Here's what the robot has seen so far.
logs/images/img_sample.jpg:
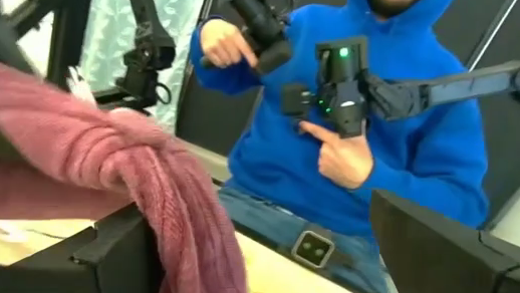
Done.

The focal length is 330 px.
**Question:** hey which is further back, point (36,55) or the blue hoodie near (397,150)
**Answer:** the blue hoodie near (397,150)

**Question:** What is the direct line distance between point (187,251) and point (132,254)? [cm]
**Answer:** 1.7 cm

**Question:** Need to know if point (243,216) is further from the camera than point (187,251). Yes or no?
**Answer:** yes

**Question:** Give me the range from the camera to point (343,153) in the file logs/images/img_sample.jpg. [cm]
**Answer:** 54.8 cm

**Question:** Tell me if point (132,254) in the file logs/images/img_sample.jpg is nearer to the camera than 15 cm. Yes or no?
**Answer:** yes

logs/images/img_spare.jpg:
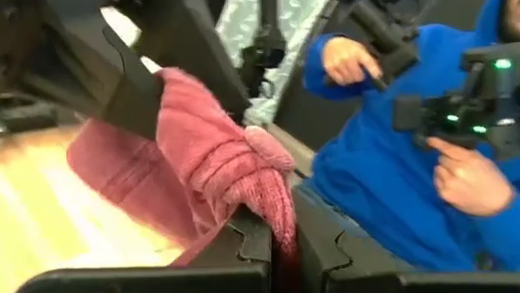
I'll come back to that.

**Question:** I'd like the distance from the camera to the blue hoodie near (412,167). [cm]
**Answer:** 66.8 cm

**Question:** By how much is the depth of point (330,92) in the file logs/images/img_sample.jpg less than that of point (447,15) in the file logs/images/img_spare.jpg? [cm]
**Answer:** 126.1 cm

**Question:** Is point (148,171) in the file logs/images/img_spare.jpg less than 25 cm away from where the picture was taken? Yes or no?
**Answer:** yes

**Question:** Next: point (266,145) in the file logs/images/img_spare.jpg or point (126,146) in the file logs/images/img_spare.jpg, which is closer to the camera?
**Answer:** point (266,145) in the file logs/images/img_spare.jpg

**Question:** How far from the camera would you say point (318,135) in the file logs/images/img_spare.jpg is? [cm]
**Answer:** 259.1 cm

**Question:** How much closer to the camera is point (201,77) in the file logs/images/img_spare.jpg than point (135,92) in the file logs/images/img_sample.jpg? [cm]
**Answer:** 56.4 cm

